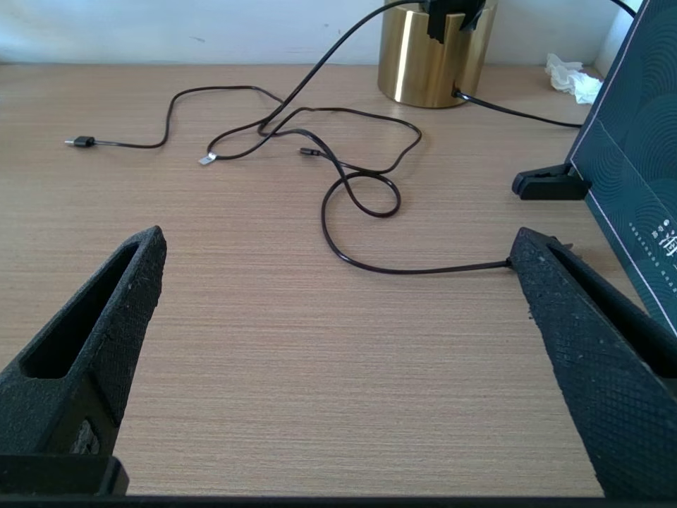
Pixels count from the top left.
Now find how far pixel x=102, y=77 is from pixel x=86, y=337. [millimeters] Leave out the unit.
623

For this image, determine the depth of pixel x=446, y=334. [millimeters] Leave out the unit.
337

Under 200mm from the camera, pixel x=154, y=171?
No

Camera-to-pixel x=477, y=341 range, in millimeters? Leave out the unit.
334

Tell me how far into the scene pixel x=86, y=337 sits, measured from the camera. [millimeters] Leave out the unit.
82

